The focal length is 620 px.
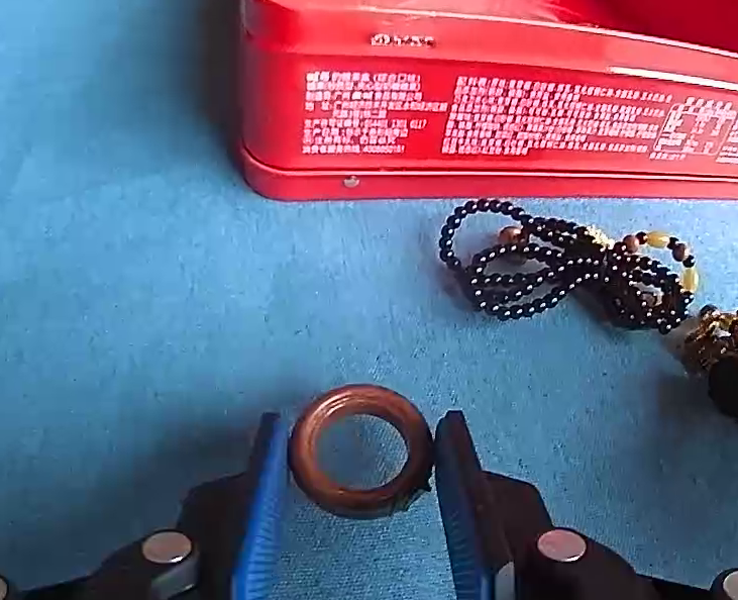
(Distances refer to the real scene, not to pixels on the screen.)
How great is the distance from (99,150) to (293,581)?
162 millimetres

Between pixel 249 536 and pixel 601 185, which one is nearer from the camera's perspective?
pixel 249 536

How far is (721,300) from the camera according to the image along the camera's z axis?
0.193 m

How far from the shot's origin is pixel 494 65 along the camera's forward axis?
0.168m

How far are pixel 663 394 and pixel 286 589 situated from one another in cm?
11.7

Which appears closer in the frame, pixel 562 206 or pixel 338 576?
pixel 338 576

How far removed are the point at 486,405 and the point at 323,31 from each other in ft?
0.348

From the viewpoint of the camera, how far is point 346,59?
15.9 centimetres

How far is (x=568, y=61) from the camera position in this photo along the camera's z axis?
170 mm

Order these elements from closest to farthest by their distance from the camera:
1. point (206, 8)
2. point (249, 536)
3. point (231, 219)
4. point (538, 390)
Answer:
point (249, 536) → point (538, 390) → point (231, 219) → point (206, 8)

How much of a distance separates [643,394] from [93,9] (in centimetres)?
30.5

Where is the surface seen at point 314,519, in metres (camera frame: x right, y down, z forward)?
(-0.012, 0.049, 0.133)

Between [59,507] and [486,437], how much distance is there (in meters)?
0.105

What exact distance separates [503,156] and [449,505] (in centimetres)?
12.8

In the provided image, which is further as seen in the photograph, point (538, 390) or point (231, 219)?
point (231, 219)

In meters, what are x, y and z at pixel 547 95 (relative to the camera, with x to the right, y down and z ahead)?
(0.055, -0.062, 0.178)

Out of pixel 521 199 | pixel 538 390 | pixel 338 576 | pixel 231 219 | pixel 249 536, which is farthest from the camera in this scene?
pixel 521 199

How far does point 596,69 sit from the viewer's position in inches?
6.79

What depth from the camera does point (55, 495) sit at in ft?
0.415

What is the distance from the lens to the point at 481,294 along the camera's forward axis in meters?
0.170

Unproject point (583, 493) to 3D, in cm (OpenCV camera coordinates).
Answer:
(5.3, 4.8, 14.3)

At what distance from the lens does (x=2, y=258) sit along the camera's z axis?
168 mm

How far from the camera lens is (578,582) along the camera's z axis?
0.072m
